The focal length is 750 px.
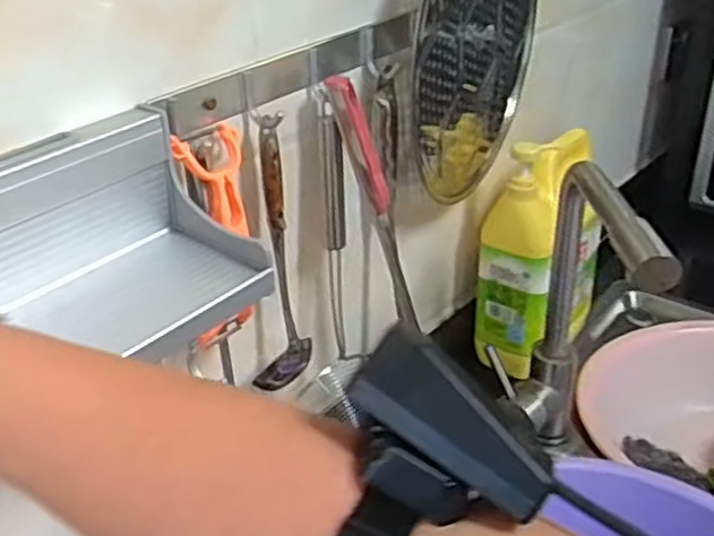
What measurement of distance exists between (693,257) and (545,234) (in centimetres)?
58.6

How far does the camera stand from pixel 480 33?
0.780 meters

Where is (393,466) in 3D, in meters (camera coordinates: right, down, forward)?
(0.010, 0.065, 0.262)

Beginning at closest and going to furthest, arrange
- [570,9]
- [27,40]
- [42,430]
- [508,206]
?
1. [42,430]
2. [27,40]
3. [508,206]
4. [570,9]

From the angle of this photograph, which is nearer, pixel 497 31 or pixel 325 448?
pixel 325 448

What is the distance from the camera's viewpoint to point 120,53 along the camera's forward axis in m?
0.474

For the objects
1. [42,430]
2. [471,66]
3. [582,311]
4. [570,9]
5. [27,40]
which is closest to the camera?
[42,430]

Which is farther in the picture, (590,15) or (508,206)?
(590,15)

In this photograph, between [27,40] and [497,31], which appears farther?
[497,31]

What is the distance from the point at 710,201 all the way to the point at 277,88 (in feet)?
2.908

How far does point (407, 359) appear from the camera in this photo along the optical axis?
0.268 m

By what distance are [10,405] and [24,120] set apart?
0.748 feet

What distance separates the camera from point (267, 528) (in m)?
0.260

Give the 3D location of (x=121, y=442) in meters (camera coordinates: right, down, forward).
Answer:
(-0.085, 0.063, 0.263)

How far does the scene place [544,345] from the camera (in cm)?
85.8

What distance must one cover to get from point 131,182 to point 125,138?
3.3 centimetres

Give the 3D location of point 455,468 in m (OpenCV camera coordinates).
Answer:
(0.030, 0.065, 0.261)

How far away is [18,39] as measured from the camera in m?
0.407

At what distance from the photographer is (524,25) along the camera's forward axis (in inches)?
34.62

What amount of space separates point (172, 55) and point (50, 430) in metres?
0.327

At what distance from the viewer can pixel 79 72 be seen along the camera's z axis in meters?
0.448

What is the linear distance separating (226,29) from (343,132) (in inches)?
5.25

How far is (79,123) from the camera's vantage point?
1.497ft
